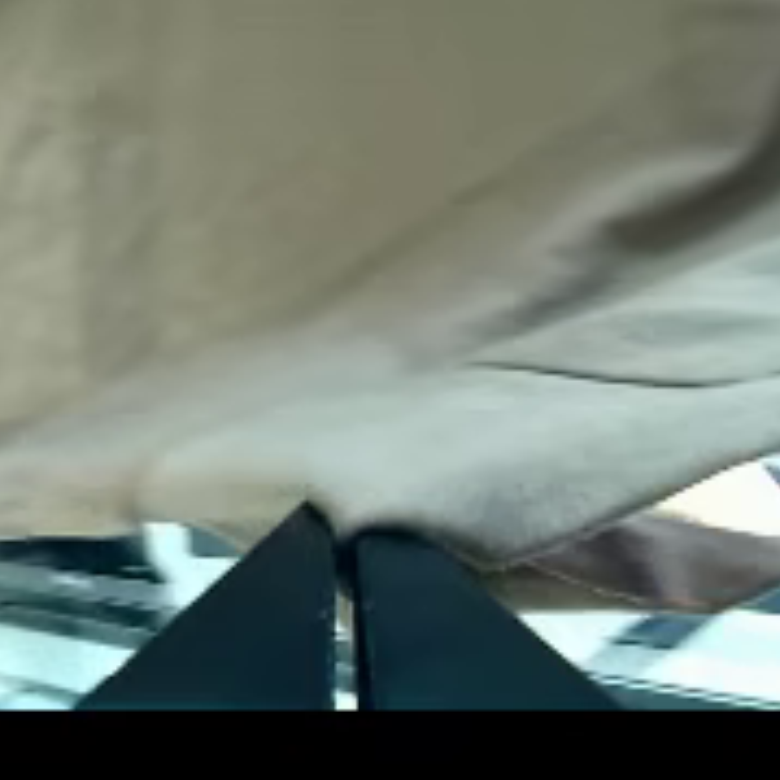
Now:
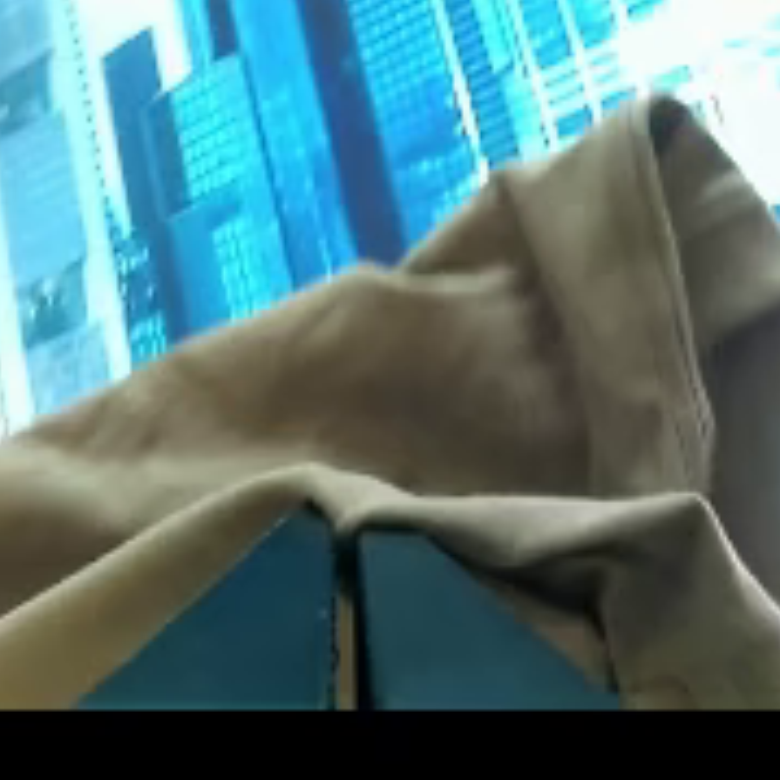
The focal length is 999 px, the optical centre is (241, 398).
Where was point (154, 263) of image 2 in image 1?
out of view
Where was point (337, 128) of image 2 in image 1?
out of view
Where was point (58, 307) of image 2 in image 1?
out of view
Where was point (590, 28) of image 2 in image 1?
out of view
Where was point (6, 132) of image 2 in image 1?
out of view
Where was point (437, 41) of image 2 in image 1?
out of view
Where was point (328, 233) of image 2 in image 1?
out of view
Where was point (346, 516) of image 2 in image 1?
moved
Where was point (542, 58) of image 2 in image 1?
out of view
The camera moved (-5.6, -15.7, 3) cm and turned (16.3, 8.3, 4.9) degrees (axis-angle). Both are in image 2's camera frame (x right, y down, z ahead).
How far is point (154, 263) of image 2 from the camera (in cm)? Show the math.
Same point in image 1: out of view, so can't triangulate
Estimated depth ≈ 40.2 cm
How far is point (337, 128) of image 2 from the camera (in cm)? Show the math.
Same point in image 1: out of view, so can't triangulate
Estimated depth ≈ 36.7 cm
